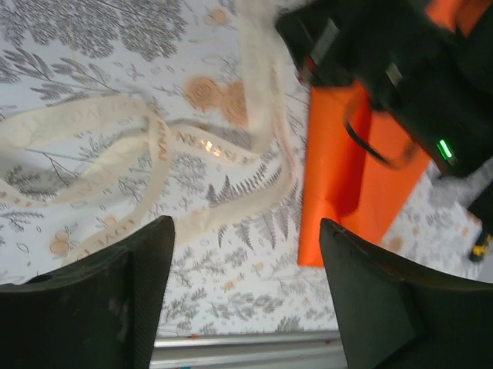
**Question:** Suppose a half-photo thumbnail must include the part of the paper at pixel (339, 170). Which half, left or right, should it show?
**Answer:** right

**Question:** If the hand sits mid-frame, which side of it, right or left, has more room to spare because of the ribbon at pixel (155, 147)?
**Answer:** right

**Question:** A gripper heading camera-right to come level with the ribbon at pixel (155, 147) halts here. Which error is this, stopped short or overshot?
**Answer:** overshot

